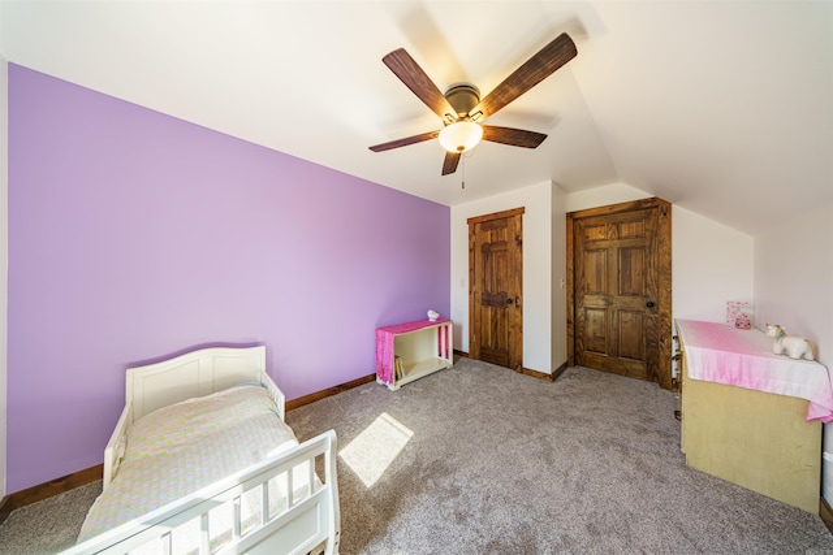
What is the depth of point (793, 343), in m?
1.390
